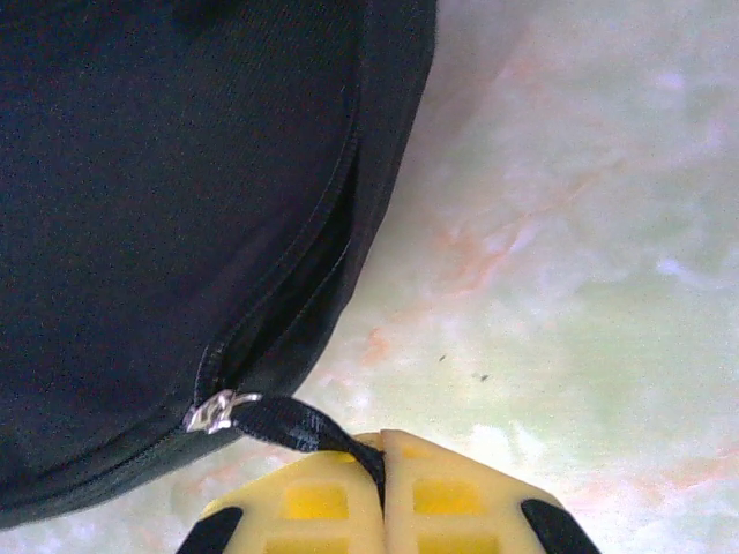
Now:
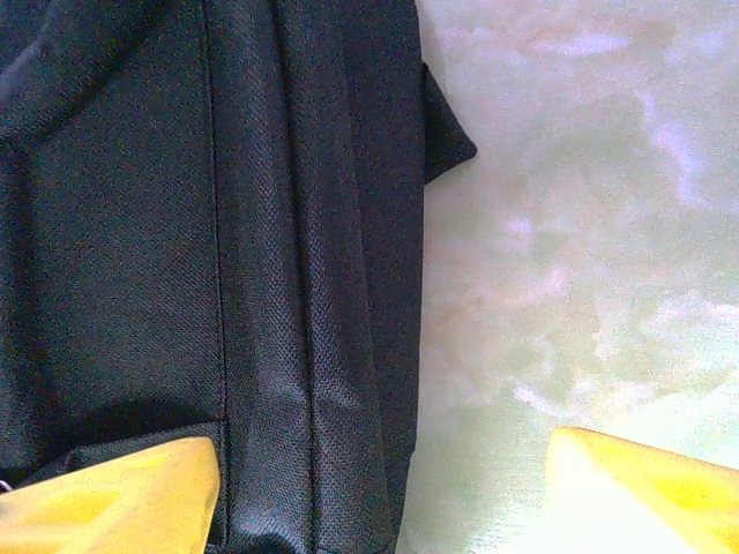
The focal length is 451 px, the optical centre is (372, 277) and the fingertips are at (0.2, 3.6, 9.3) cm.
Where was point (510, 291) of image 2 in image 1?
[655, 153]
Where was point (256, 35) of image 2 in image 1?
out of view
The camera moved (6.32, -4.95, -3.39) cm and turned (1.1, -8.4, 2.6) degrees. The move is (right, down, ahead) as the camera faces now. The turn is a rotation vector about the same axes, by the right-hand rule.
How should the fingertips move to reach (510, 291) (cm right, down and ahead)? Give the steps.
Same point in image 1: (655, 153)
Lens distortion: small
Corrected for the turn = (655, 153) rotated by (-1.1, 8.4, -2.6) degrees = (748, 133)
Shift in x = 748 - 510 = 238 px
Pixels from centre = 748 - 372 = 376 px
Depth = (focal length * move right - pixels from centre * move ahead) / shift = (451 * 6.32 - 376 * (-3.39)) / 238 = (2850.32 - (-1274.64)) / 238 = 4124.96 / 238 = 17.3 cm
Right of the camera = (x - centre x) * depth / focal length = (510 - 372) * 17.3 / 451 = 5.3 cm
Down from the camera = (y - centre y) * depth / focal length = (291 - 277) * 17.3 / 451 = 0.5 cm
Offset = (right, down, depth) - fingertips = (5.3, 0.5, 17.3) - (0.2, 3.6, 9.3) = (5.1, -3.1, 8.0) cm
Is that point where the fingertips would close? no
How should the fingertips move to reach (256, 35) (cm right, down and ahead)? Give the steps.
Same point in image 1: out of view, so can't triangulate
Depth by eye: about 13.0 cm
Right of the camera = (x - centre x) * depth / focal length = (256 - 372) * 13.0 / 451 = -3.3 cm
Down from the camera = (y - centre y) * depth / focal length = (35 - 277) * 13.0 / 451 = -7.0 cm
Offset = (right, down, depth) - fingertips = (-3.3, -7.0, 13.0) - (0.2, 3.6, 9.3) = (-3.5, -10.6, 3.7) cm
Is that point where the fingertips would close? no
